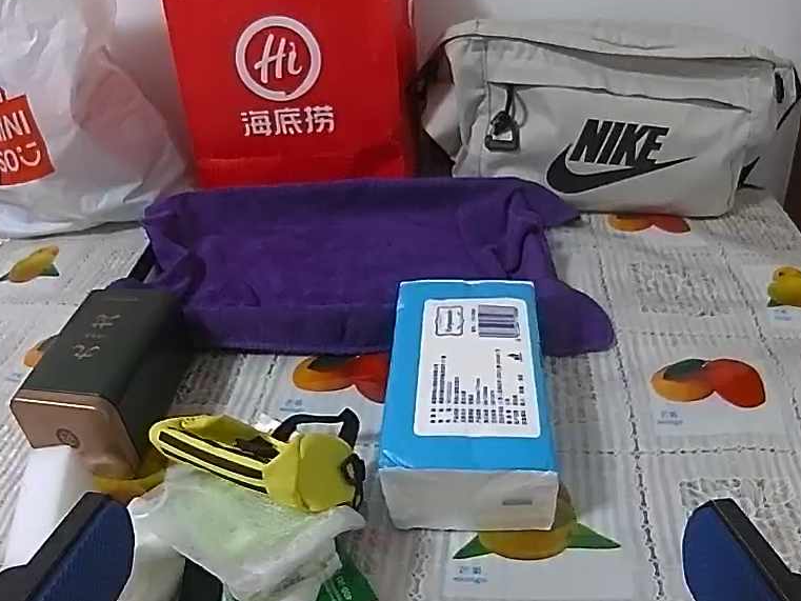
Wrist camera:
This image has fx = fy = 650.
Prompt: Suppose the white Miniso bag located at (65,146) and the blue tissue pack located at (468,426) traded containers that were each made to measure. Which would end up not fitting, the blue tissue pack located at (468,426) or the white Miniso bag located at (65,146)? Return JSON.
Response: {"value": "the white Miniso bag"}

Prompt: If a printed copy of the photo were rotated by 180 degrees once, where would the white Miniso bag located at (65,146) be, right or left? Return JSON.
Response: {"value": "right"}

Prompt: If each half of the frame held a separate inventory, which half's inventory, left or right, would contain the white Miniso bag located at (65,146)? Return JSON.
Response: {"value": "left"}

